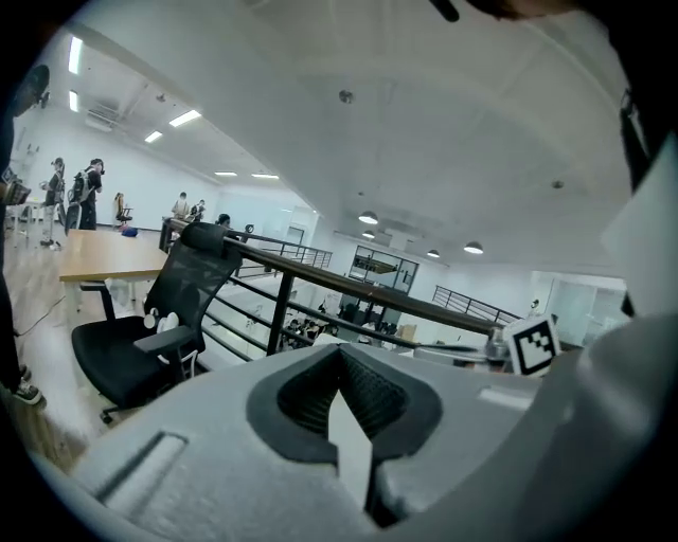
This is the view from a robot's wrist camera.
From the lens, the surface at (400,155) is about 2.72 meters away.
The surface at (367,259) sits 7.51 meters from the camera.
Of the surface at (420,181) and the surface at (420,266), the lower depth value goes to the surface at (420,181).
